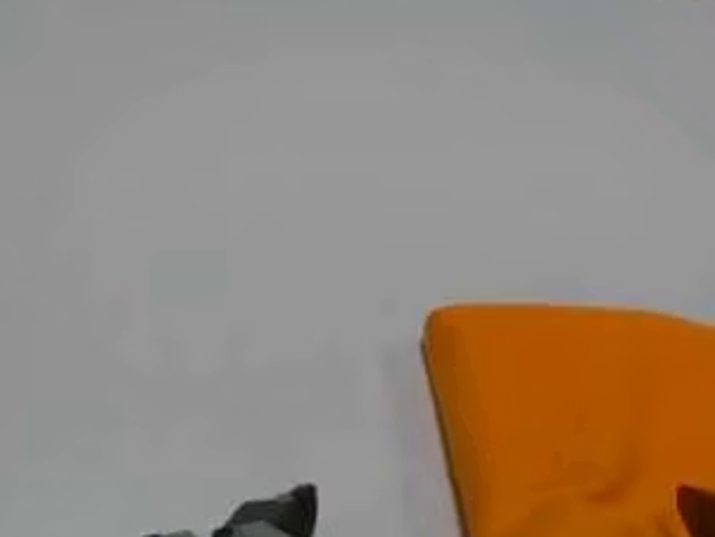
What's the camera's distance to the spot at column 564, row 15? Answer in a sentence.
Along the camera's viewing axis, the spot at column 564, row 15 is 53 centimetres out.
What's the camera's distance to the spot at column 295, row 314? Answer in a sentence.
Along the camera's viewing axis, the spot at column 295, row 314 is 28 centimetres out.
What's the camera's distance to the spot at column 592, row 319? Answer in a sentence.
Along the camera's viewing axis, the spot at column 592, row 319 is 30 centimetres out.
What's the camera's distance to the spot at column 252, row 172? Answer in a sentence.
Along the camera's viewing axis, the spot at column 252, row 172 is 33 centimetres out.
What's the camera's distance to the spot at column 687, row 129? Answer in a sentence.
Along the camera's viewing axis, the spot at column 687, row 129 is 45 centimetres out.
What's the camera's distance to the spot at column 492, row 281? Answer in a sentence.
Along the camera's viewing axis, the spot at column 492, row 281 is 32 centimetres out.
depth from camera for the spot at column 713, row 279
Answer in a sentence.
The depth of the spot at column 713, row 279 is 35 centimetres.
